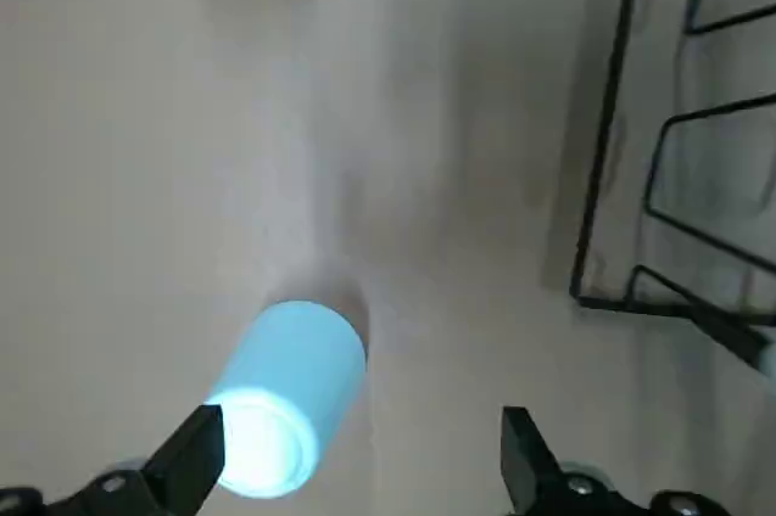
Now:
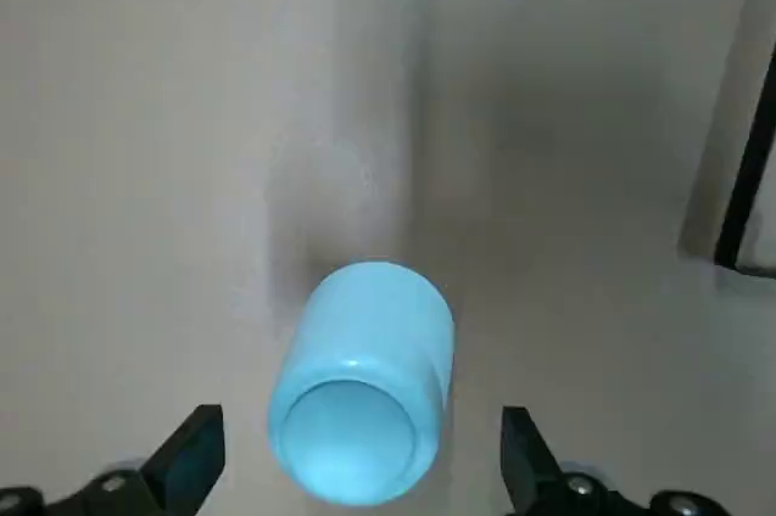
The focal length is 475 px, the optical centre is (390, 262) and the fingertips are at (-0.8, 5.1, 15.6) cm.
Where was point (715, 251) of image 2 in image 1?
[570, 286]
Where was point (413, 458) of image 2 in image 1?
[299, 466]
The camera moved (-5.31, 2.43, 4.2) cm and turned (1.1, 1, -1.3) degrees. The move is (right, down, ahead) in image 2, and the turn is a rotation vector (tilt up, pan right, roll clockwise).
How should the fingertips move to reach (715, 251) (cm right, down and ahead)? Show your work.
In image 1: (570, 286)
Lens distortion: small
With the camera's turn undone = (570, 286) rotated by (-1.1, -1, 1.3) degrees = (560, 299)
Disparity in x = 560 - 715 = -155 px
Pixels from centre = 560 - 390 = 170 px
Depth = (focal length × move right - pixels from centre × move ahead) / disparity = (475 × (-5.31) - 170 × 4.2) / (-155) = (-2522.25 - 714) / (-155) = -3236.25 / (-155) = 20.9 cm
Right of the camera ≈ 14.5 cm
Down from the camera ≈ -0.5 cm
From the fingertips = (right, down, depth) - fingertips = (14.5, -0.5, 20.9) - (-0.8, 5.1, 15.6) = (15.3, -5.6, 5.3) cm
Between the fingers? no
